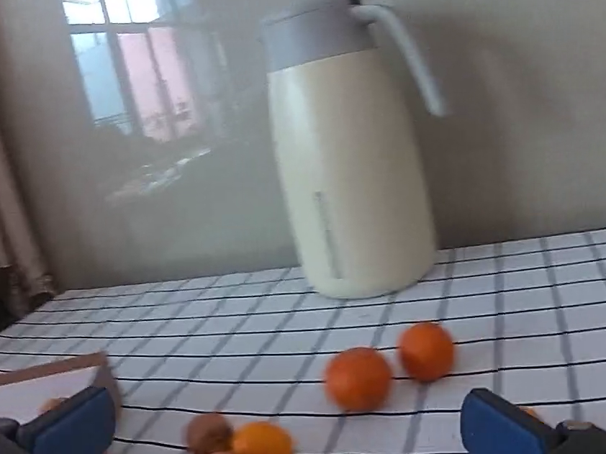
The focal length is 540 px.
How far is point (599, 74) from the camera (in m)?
0.453
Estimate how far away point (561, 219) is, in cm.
51.8
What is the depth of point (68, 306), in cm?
69.7
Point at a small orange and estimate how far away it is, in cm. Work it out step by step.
Pixel: (264, 447)
Edge pixels: (232, 448), (292, 448)
Size in the image = 292 − 232 = 60 px
Real size ≈ 3.3 cm
Depth = focal length × real size / size in the image = 540 × 3.3 / 60 = 29.7 cm
